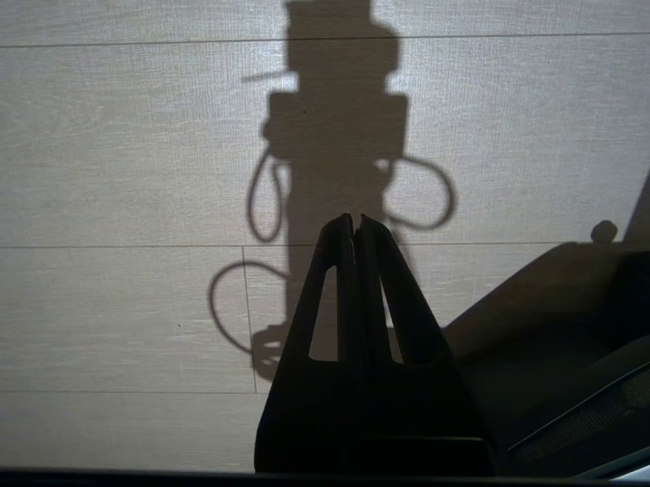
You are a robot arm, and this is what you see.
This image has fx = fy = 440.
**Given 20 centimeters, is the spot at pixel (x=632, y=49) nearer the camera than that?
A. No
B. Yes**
A.

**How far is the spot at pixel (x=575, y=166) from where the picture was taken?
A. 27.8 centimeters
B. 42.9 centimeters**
B.

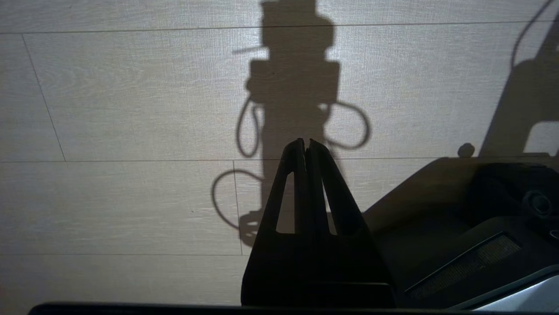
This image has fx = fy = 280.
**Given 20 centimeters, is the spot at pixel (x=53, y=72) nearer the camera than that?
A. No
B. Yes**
A.

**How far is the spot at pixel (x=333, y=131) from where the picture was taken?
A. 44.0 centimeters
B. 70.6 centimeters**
A.

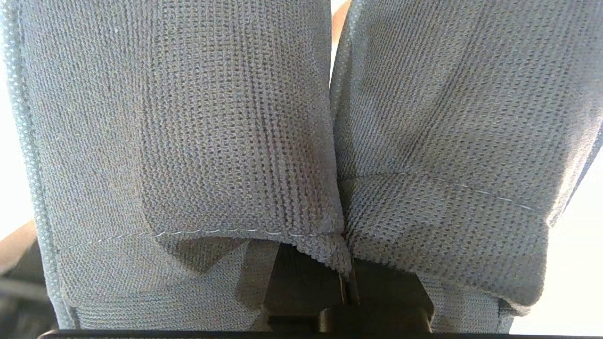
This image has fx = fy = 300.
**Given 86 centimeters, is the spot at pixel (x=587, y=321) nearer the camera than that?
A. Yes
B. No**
A.

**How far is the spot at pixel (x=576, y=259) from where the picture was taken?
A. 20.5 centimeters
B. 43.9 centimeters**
B.

